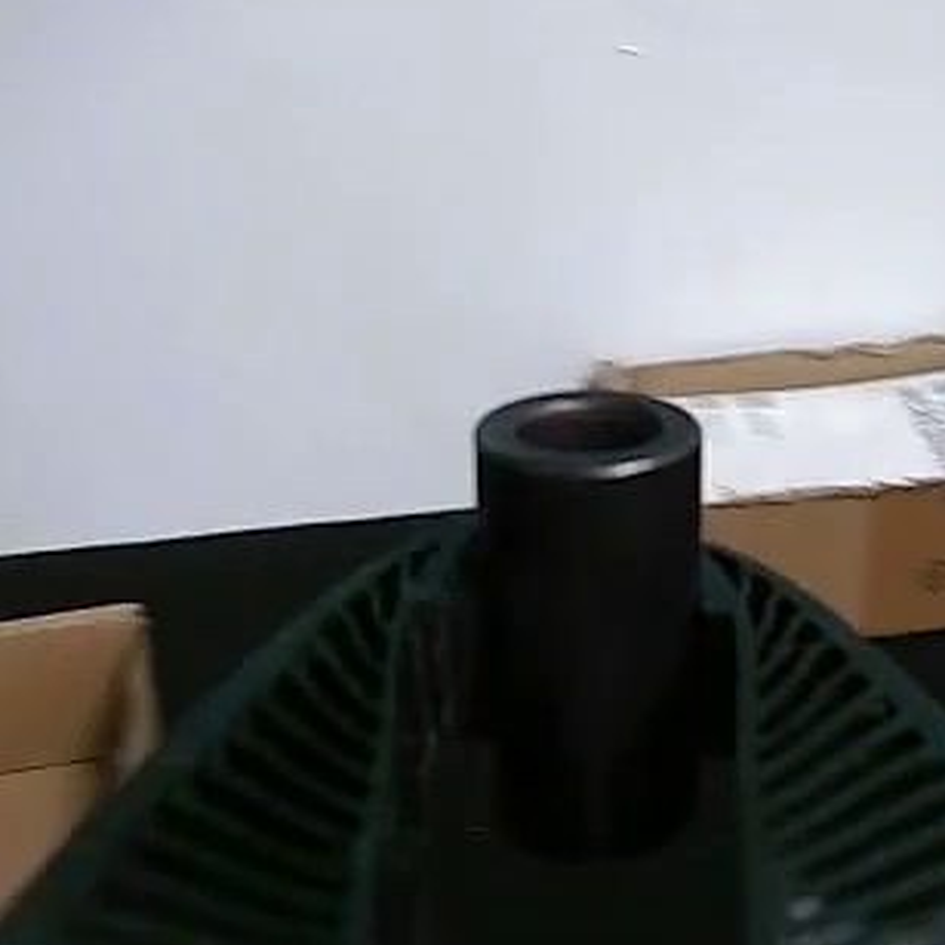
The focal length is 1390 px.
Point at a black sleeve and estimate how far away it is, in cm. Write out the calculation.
Pixel: (583, 494)
Endpoints: (587, 389), (587, 854)
Size in the image = 854 - 389 = 465 px
True size ≈ 4.1 cm
Distance = focal length × true size / size in the image = 1390 × 4.1 / 465 = 12.3 cm
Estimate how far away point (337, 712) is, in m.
0.10
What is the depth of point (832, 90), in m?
0.47
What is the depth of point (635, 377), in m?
0.48
